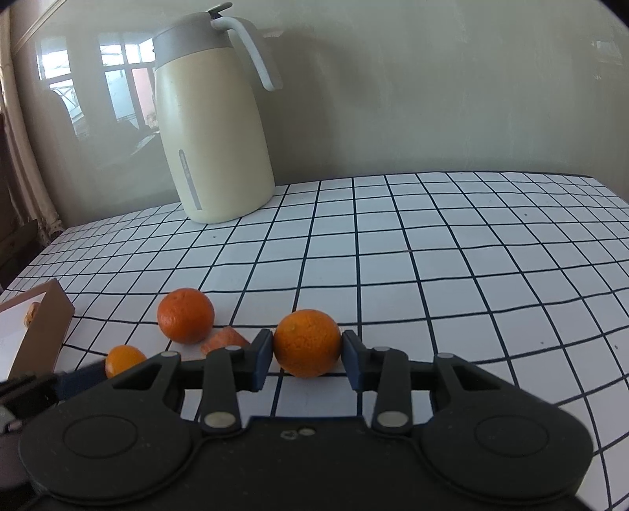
Measured from the camera, the farther of pixel <201, 375> and pixel <469, 61> is pixel <469, 61>.
In this image, the depth of pixel <85, 243> is roughly 42 centimeters.
The Euclidean distance from pixel <521, 204> to pixel <517, 193> measures 3 centimeters.
The real-world distance between pixel <85, 243> and pixel <140, 384> is approximately 50 centimeters.
The distance from the camera to pixel <140, 384> comes out to 7 centimeters.
Pixel <208, 52> and pixel <469, 61> are 36 centimeters apart.
In camera coordinates, pixel <521, 204> has a depth of 28 centimeters.
Between pixel <517, 193> and pixel <208, 52>, the more distant from the lens is pixel <517, 193>.
